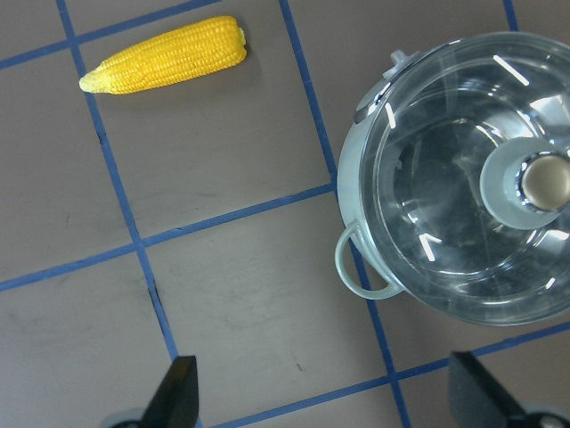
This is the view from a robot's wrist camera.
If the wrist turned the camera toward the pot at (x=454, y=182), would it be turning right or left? Right.
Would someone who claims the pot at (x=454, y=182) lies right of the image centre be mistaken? No.
